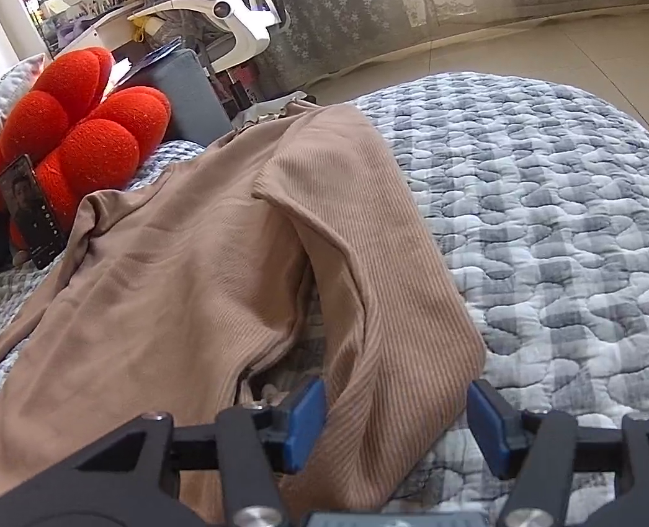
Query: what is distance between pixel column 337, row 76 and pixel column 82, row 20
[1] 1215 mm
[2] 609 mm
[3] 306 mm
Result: [1] 1215 mm
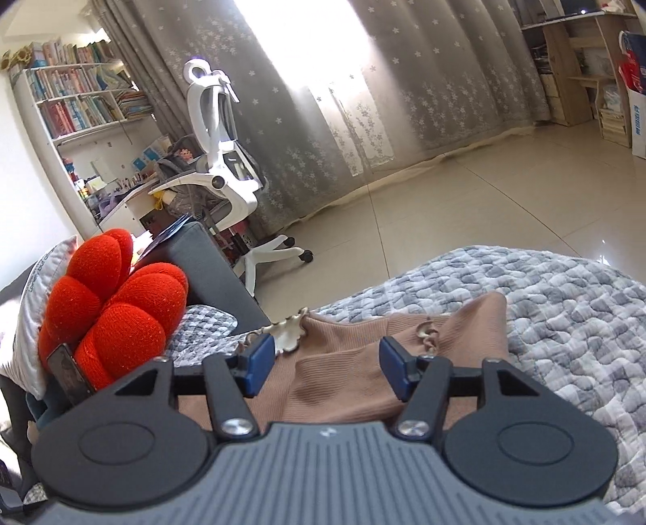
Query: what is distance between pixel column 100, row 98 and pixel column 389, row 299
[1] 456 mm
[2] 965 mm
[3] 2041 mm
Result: [3] 2041 mm
